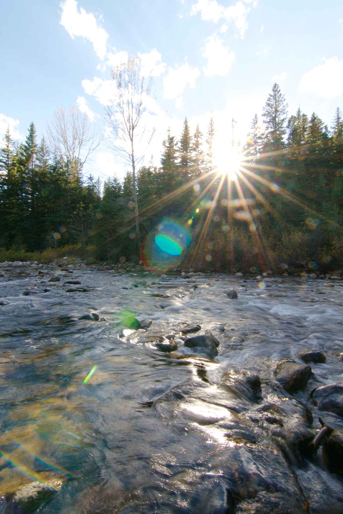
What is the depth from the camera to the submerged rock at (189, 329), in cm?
388.9
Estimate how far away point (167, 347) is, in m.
3.209
